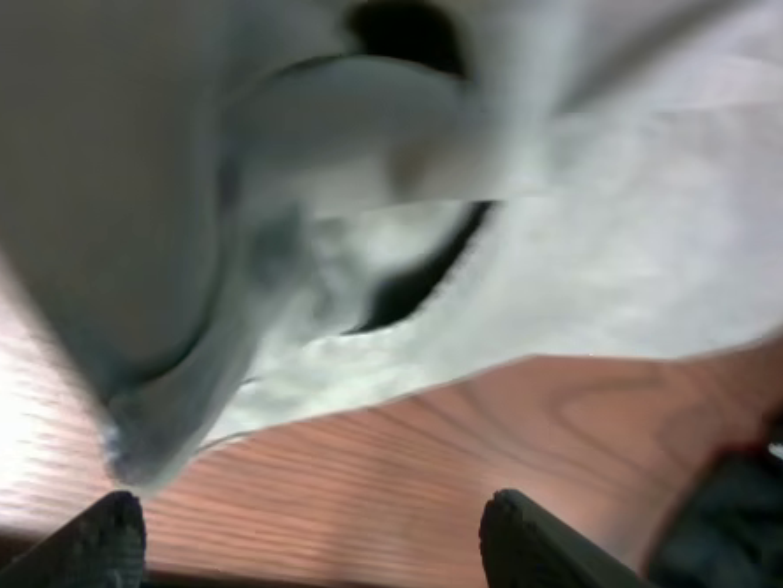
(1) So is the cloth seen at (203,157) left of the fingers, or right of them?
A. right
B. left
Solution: B
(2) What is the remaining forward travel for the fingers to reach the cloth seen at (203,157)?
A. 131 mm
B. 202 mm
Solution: A
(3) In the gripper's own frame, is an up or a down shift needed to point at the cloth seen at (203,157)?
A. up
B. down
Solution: A
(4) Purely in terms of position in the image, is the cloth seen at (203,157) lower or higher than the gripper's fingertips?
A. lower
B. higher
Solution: B
